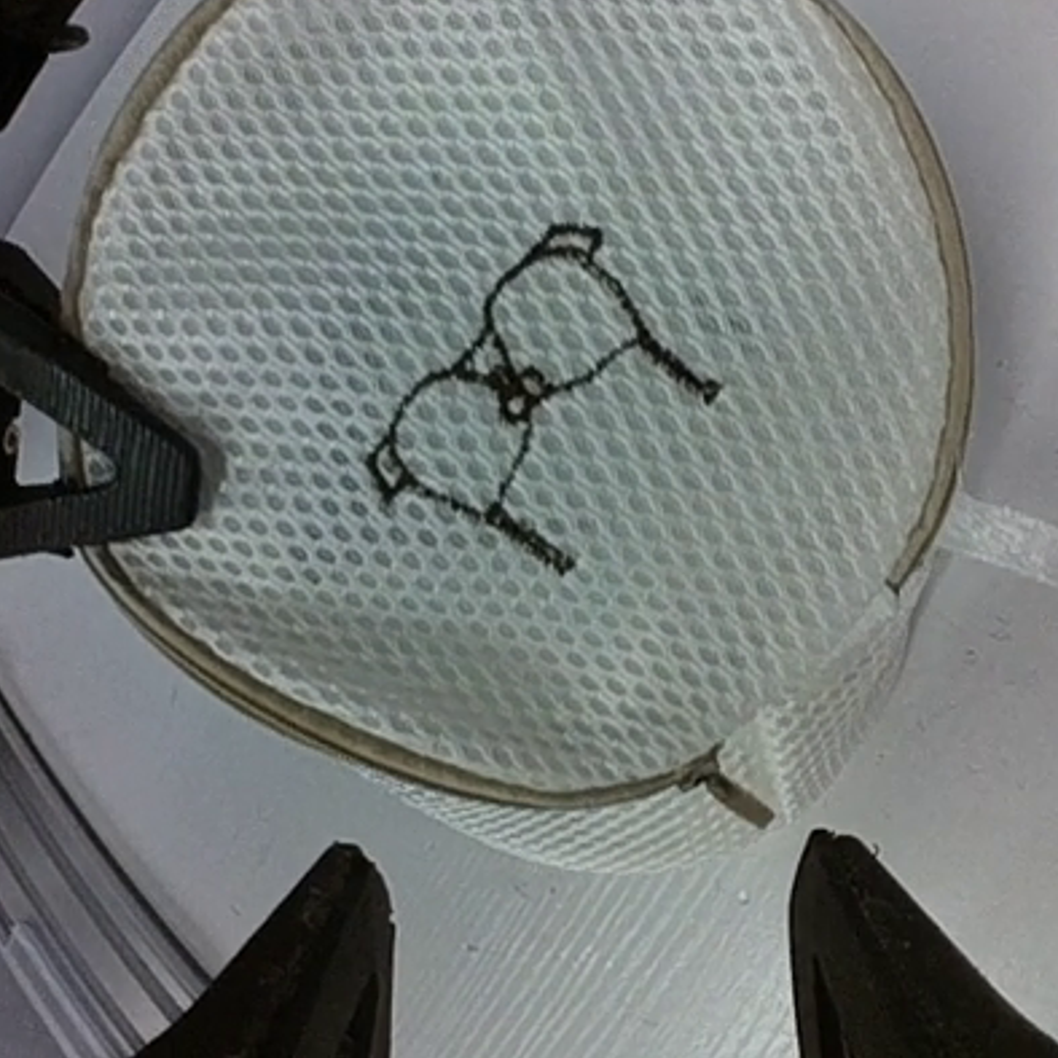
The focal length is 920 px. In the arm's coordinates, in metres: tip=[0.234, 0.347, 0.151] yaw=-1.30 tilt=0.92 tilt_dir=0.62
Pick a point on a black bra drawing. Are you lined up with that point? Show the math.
Black bra drawing: pixel (530, 396)
Going straight down, the gripper lands at: (837, 817)
Offset right in the picture ~ -0.024 m
Offset up in the picture ~ 0.076 m
Picture right, in the arm's axes = (cos(yaw), sin(yaw)) = (cos(-1.30), sin(-1.30)) = (0.267, -0.964)
Picture up, in the arm's axes = (-sin(yaw), cos(yaw)) = (0.964, 0.267)
Move = offset right * picture right + offset up * picture up = -0.024 * (0.267, -0.964) + 0.076 * (0.964, 0.267) = (0.067, 0.043) m
Target = tip + move = (0.234, 0.347) + (0.067, 0.043) = (0.301, 0.390) m
Distance to move = sqrt(0.067**2 + 0.043**2) = 0.080 m
Lined up (within 0.02 m)? 0.080 >= 0.02, so no
